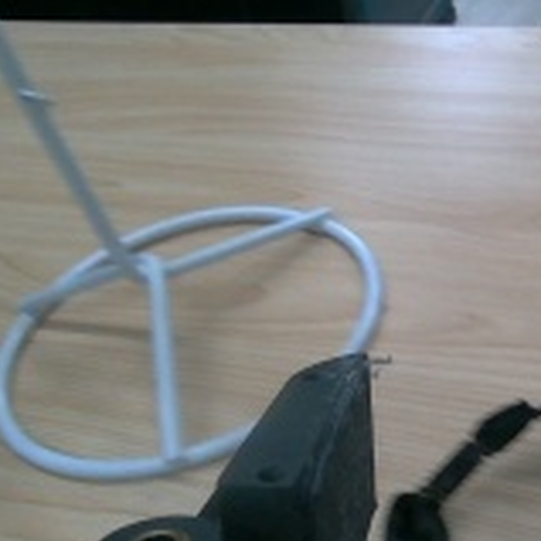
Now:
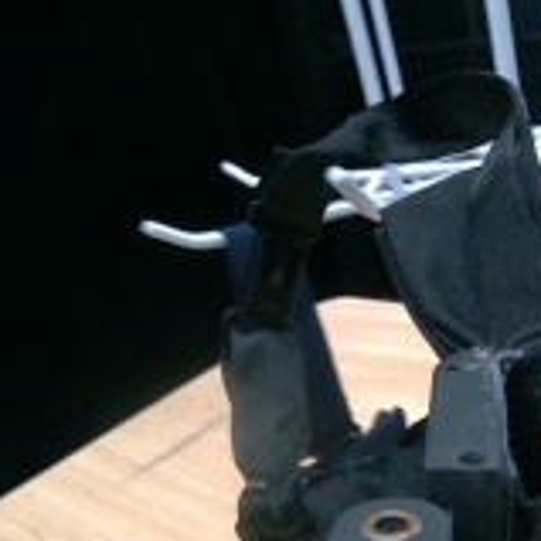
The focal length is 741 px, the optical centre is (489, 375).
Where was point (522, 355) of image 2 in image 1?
moved
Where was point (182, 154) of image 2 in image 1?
out of view
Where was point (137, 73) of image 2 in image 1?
out of view
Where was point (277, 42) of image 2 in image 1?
out of view
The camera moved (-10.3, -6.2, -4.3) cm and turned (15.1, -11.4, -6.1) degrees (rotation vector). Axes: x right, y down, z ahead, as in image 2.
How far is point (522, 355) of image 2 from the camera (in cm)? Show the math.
In image 1: it moved, so can't triangulate
Depth ≈ 10.0 cm
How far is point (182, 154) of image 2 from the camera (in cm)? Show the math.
In image 1: out of view, so can't triangulate
Depth ≈ 124.9 cm
